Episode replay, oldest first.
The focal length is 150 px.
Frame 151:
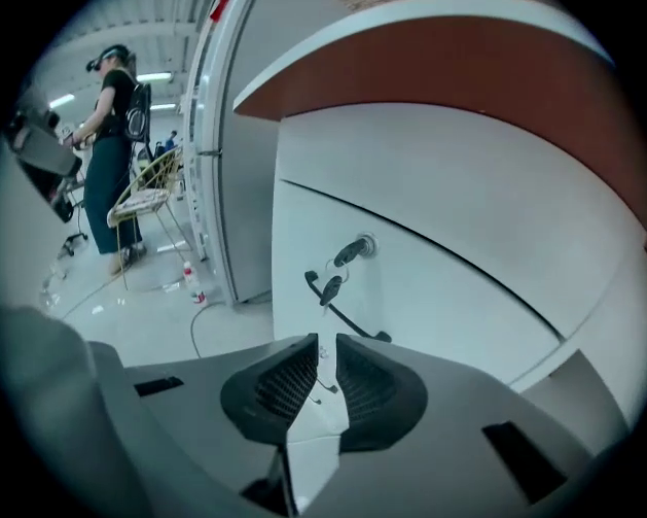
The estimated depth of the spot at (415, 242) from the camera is 8.6 cm.
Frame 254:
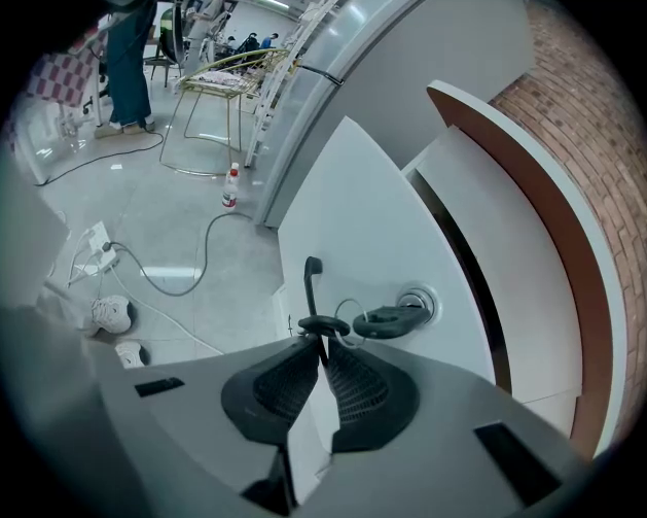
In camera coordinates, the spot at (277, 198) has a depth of 60.5 cm.
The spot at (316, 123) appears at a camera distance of 36.1 cm.
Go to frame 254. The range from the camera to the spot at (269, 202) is 61.0 cm.
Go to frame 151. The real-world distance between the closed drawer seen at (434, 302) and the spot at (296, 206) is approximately 16.1 cm.
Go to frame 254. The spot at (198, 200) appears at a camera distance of 63.7 cm.
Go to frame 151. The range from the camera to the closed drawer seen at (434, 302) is 8.4 cm.
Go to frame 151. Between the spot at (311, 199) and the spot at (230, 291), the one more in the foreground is the spot at (311, 199).
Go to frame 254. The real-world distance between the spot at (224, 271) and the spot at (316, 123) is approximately 62.9 cm.
